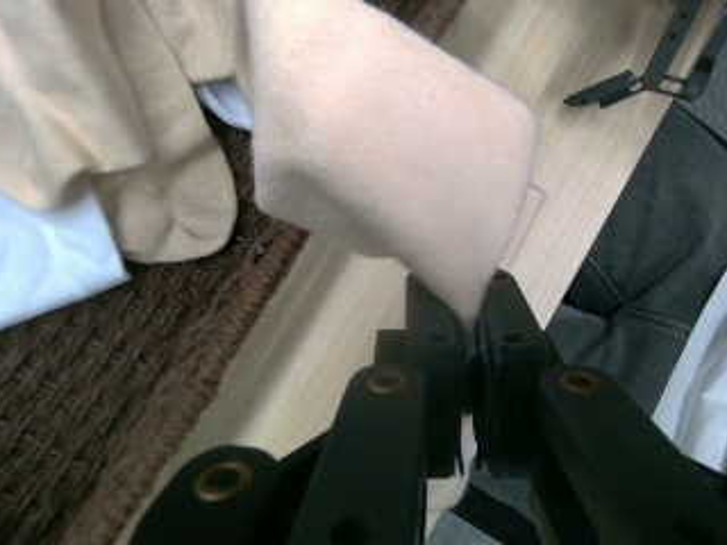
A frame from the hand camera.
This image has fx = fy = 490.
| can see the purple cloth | no |
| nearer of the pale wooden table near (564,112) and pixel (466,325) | pixel (466,325) |
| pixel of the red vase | not visible |
